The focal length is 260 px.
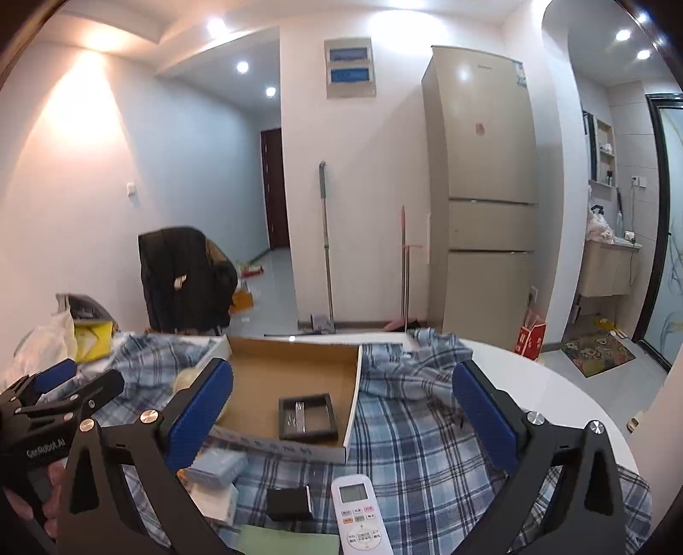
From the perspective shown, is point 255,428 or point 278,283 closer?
point 255,428

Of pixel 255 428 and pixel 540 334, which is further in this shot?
pixel 540 334

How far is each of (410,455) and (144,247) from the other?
5.445 feet

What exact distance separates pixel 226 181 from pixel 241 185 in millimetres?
422

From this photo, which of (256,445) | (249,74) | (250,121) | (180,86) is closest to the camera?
(256,445)

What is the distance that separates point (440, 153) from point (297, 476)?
1387mm

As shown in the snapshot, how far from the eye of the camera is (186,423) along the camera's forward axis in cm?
6.5

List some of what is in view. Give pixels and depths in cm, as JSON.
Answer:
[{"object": "white table", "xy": [538, 380], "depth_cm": 31.5}]

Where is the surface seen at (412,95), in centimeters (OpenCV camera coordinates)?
(45.8, -121.1, 131.5)

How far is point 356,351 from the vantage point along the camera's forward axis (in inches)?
15.38

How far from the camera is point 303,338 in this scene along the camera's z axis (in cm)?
50.7

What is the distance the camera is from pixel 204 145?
241.1 centimetres

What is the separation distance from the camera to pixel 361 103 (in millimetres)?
1381

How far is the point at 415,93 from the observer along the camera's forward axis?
1305mm

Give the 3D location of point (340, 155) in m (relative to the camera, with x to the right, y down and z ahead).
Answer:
(-0.004, -0.824, 1.525)

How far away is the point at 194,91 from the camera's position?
1.973 metres

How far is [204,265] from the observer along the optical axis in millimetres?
1400

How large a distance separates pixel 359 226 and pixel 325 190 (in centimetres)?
32.1
